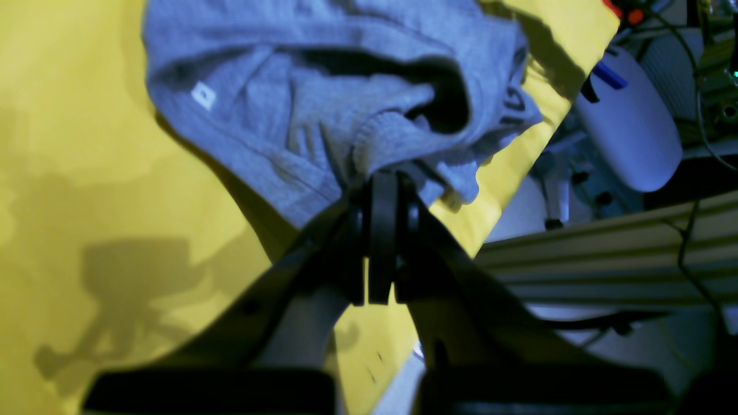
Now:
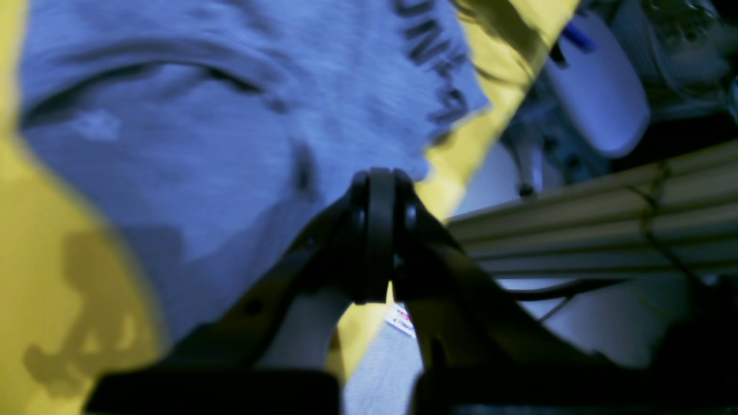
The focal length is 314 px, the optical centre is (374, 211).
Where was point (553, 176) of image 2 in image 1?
[581, 211]
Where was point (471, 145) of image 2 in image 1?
[508, 174]
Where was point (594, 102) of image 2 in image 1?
[625, 138]
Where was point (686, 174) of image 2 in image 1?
[717, 212]
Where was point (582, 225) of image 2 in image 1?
[614, 254]
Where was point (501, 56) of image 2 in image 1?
[538, 94]
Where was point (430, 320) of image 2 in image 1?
on the gripper
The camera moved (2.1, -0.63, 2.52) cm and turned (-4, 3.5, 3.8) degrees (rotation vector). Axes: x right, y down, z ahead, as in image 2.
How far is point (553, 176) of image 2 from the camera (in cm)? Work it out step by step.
In image 1: (581, 211)
Lens distortion: small
With the camera's turn undone = (581, 211) rotated by (4, -3.5, -3.8) degrees = (554, 177)
Parallax in x = 554 - 553 = 1 px, too small to triangulate
Depth ≈ 155.7 cm
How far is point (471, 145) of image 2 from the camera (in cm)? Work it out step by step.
In image 1: (508, 174)
Lens distortion: small
With the camera's turn undone = (508, 174) rotated by (4, -3.5, -3.8) degrees = (484, 145)
Parallax in x = 484 - 471 = 13 px
Pixels from centre = 484 - 374 = 110 px
Depth = (focal length * move right - pixels from centre * move ahead) / parallax = (314 * 2.1 - 110 * 2.52) / 13 = (659.4 - 277.2) / 13 = 382.2 / 13 = 29.4 cm
